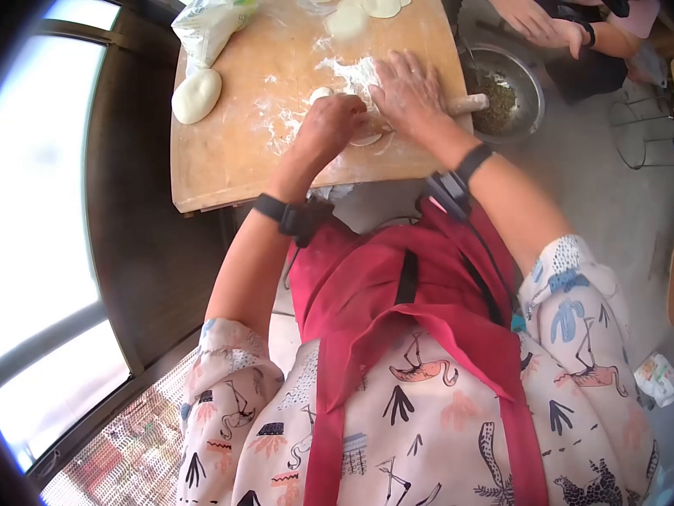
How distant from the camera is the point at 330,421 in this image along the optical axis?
0.529 feet

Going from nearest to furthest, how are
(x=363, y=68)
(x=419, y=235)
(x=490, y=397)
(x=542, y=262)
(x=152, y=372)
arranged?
1. (x=490, y=397)
2. (x=542, y=262)
3. (x=363, y=68)
4. (x=419, y=235)
5. (x=152, y=372)

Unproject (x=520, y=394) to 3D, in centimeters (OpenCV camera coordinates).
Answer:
(13.5, 10.7, 13.5)

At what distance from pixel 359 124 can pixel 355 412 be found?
356 millimetres

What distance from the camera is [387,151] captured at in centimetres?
37.3

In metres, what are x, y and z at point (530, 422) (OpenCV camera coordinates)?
(0.128, 0.117, 0.110)

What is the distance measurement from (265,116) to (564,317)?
19.96 inches

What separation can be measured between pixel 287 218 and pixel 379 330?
154 millimetres

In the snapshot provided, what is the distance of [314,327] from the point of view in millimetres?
419

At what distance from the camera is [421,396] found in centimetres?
17.1

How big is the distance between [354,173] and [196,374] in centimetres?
34.8

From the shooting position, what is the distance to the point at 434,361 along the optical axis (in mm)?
191

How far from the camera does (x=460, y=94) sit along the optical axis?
0.321 metres

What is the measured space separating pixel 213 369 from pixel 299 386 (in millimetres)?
82

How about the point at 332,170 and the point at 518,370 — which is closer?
the point at 518,370

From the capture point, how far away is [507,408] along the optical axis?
13.0 cm

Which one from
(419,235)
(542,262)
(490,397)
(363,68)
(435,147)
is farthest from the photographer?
(419,235)

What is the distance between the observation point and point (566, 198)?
1.247m

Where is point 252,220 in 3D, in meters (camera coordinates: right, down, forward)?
(-0.094, -0.037, 0.279)

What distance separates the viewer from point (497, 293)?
1.136ft

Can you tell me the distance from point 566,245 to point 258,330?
1.124ft

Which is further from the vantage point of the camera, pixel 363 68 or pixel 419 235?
pixel 419 235
